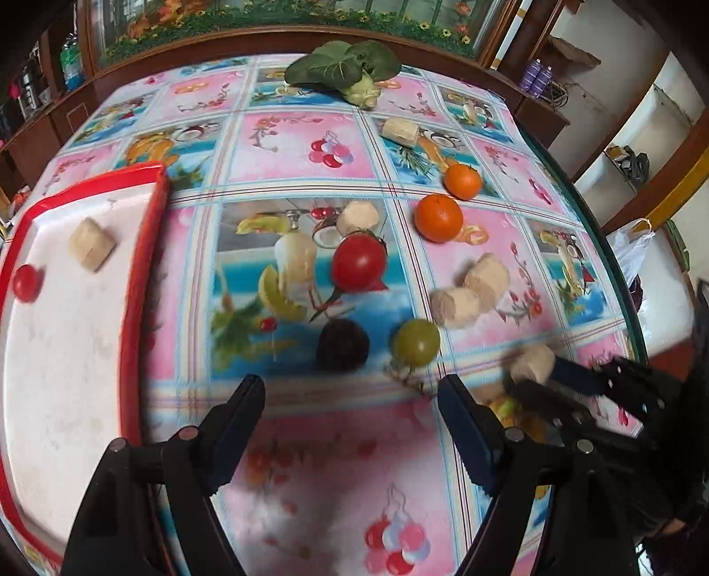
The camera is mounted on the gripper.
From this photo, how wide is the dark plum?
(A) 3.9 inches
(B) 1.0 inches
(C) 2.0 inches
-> B
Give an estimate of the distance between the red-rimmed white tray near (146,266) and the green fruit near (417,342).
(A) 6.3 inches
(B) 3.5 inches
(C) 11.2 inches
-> A
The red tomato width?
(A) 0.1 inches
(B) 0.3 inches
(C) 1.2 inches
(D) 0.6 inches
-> C
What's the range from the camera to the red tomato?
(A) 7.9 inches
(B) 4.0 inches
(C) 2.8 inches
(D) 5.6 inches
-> D
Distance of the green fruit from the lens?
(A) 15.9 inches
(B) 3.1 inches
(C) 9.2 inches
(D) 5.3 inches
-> D
